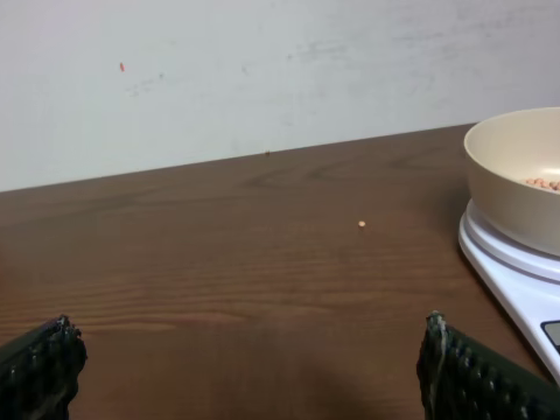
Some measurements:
Question: From the tips of the fingers, how far is it to the bowl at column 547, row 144?
Answer: 380 millimetres

